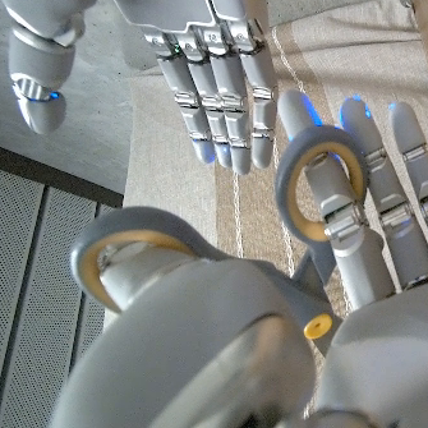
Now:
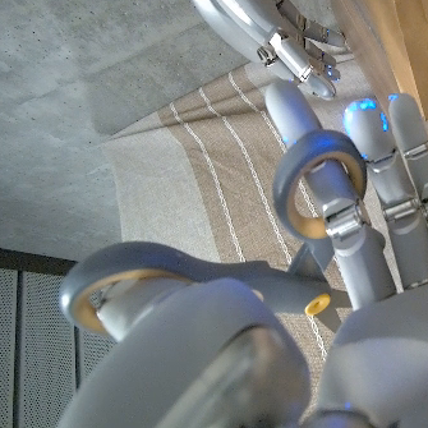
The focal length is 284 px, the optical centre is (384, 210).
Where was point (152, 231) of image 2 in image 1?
[156, 190]
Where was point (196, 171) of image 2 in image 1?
hidden
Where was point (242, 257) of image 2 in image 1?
[240, 248]
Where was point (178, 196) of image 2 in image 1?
[190, 157]
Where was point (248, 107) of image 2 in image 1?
[286, 73]
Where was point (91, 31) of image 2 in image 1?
out of view
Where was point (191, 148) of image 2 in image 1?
hidden
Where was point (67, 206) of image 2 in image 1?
[94, 133]
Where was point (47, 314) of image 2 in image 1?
[64, 235]
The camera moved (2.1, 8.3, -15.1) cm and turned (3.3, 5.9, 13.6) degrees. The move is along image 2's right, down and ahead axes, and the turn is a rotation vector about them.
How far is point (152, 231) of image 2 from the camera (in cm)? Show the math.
Match in image 1: (156, 190)
Lens distortion: small
With the camera's turn undone = (156, 190) rotated by (-3.3, -5.9, -13.6) degrees = (107, 268)
Shift in x = 107 - 152 = -45 px
Pixels from centre = 107 - 384 = -277 px
Depth = (focal length × move right - pixels from centre × move ahead) / shift = (284 × 2.1 - (-277) × (-15.1)) / (-45) = (596.4 - 4182.7) / (-45) = -3586.3 / (-45) = 79.7 cm
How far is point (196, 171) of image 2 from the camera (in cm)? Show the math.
Match in image 1: hidden, so can't triangulate
Depth ≈ 85.6 cm
